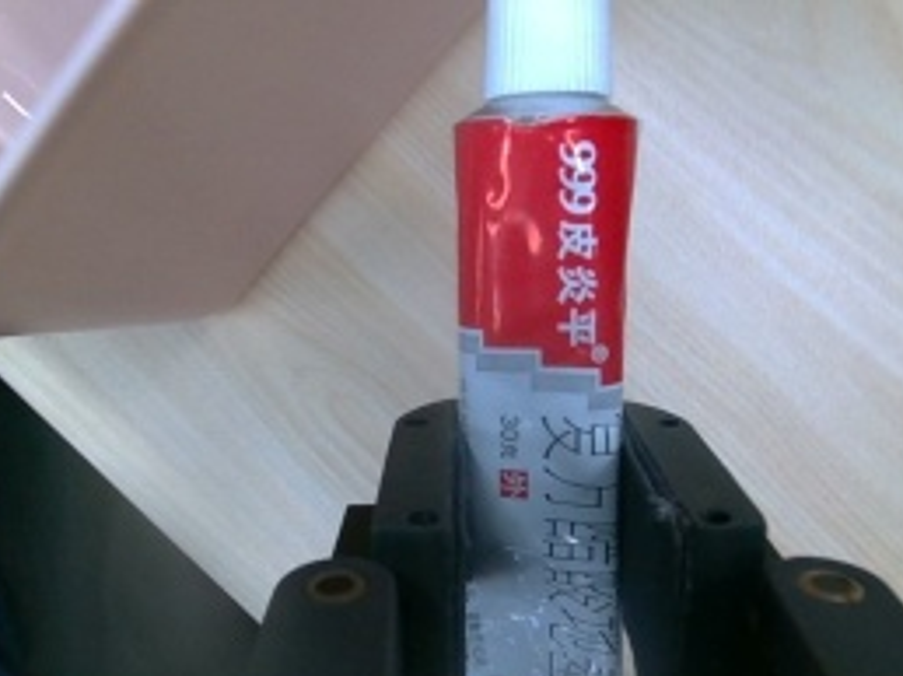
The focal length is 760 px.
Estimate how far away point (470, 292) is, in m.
0.091
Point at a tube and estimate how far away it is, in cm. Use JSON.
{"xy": [544, 145], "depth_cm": 8.4}
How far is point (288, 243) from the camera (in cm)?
23.3
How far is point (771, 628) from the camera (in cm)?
7.0
